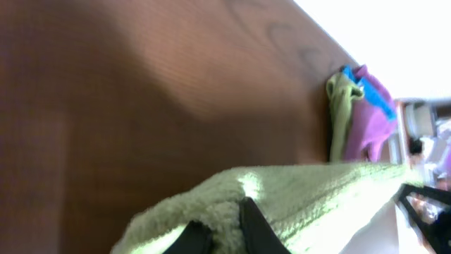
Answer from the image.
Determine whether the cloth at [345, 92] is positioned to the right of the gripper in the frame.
yes

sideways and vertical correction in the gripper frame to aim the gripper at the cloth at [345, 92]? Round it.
right: 23cm, down: 6cm

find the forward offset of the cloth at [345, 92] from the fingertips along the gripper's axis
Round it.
approximately 35cm

